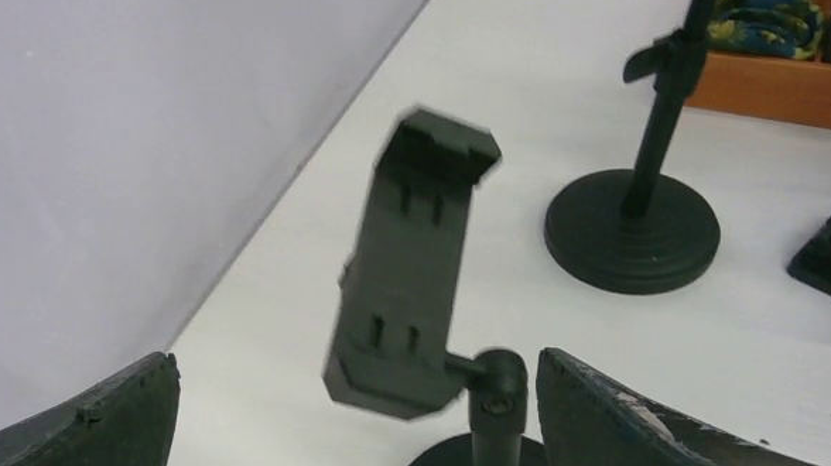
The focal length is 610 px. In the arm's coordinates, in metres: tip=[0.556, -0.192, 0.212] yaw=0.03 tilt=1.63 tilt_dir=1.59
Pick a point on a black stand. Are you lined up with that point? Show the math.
Black stand: at (631, 229)
Where the gripper would land if lowered straight down: (356, 364)
Error right in the picture ~ 0.149 m
Error up in the picture ~ 0.215 m
Picture right, in the arm's axes = (cos(yaw), sin(yaw)) = (cos(0.03), sin(0.03)) = (1.000, 0.030)
Picture up, in the arm's axes = (-sin(yaw), cos(yaw)) = (-0.030, 1.000)
Move = error right * picture right + error up * picture up = 0.149 * (1.000, 0.030) + 0.215 * (-0.030, 1.000) = (0.143, 0.219) m
New position = tip + move = (0.556, -0.192) + (0.143, 0.219) = (0.699, 0.027) m
Length of the move = sqrt(0.143**2 + 0.219**2) = 0.262 m
Lined up (within 0.02 m)? 0.262 >= 0.02, so no
